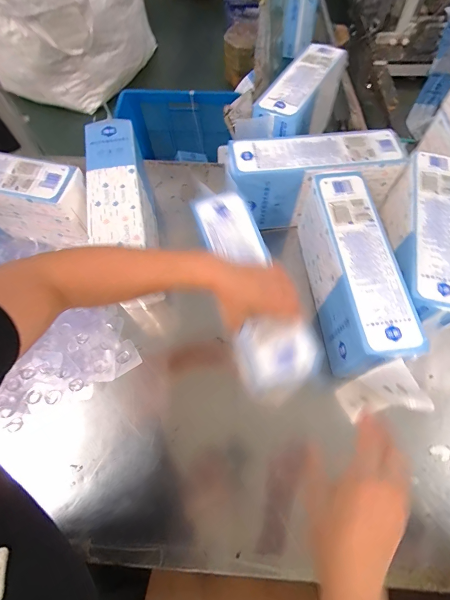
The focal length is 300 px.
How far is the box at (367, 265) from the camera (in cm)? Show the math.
Edge pixels: (319, 174), (382, 364)
Actual size ≈ 34.6 cm
Apparent size = √((382 - 319)² + (364 - 174)²) = 200 px
Depth = focal length · actual size / apparent size = 300 · 34.6 / 200 = 51.9 cm
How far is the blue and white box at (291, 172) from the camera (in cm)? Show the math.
Edge pixels: (228, 171), (406, 157)
Actual size ≈ 36.0 cm
Apparent size = √((406 - 228)² + (171 - 157)²) = 179 px
Depth = focal length · actual size / apparent size = 300 · 36.0 / 179 = 60.3 cm
